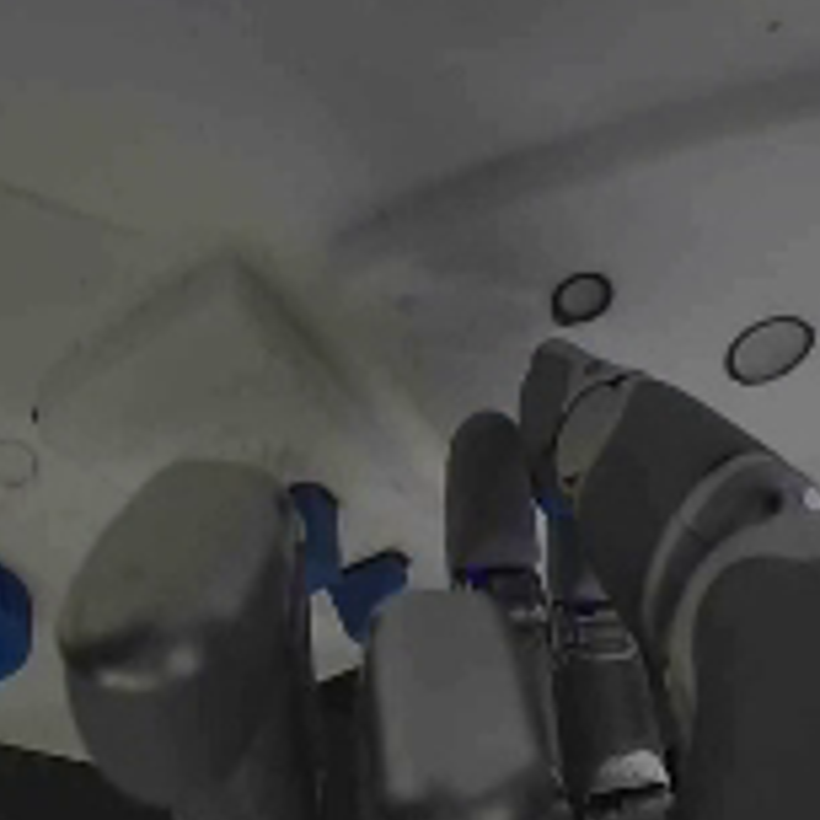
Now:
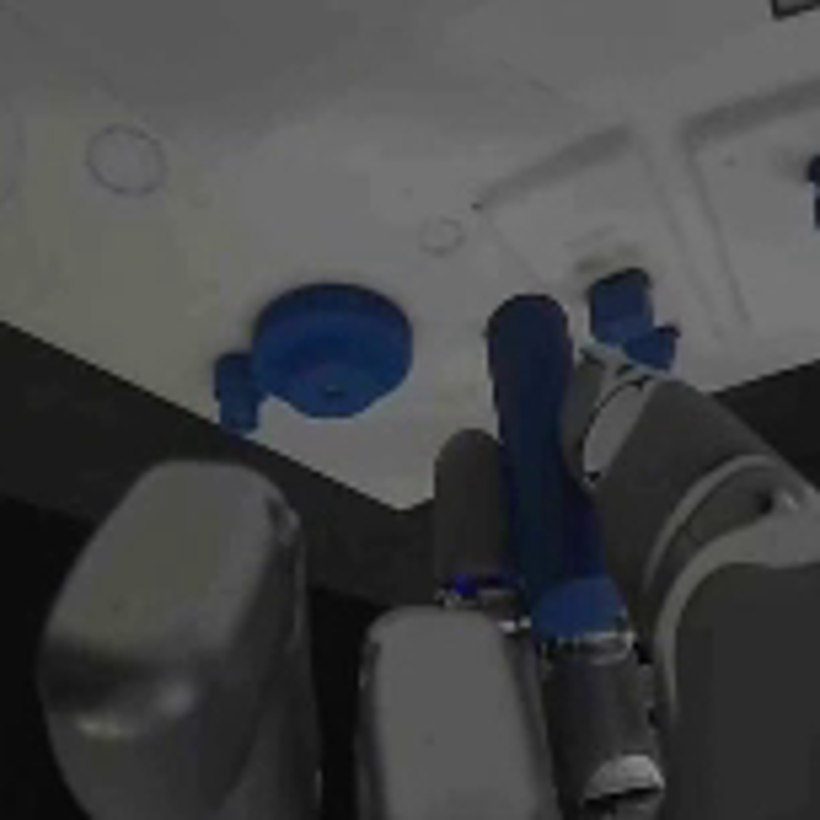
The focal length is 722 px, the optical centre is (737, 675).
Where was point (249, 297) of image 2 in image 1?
out of view
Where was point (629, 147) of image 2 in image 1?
[245, 295]
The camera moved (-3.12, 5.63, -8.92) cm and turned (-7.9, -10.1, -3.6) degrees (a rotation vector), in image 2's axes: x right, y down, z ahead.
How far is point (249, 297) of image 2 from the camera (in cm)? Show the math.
In image 1: out of view, so can't triangulate
Depth ~ 20.3 cm
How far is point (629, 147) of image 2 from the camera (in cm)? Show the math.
In image 1: (245, 295)
Lens distortion: too large to triangulate
Depth ~ 19.7 cm
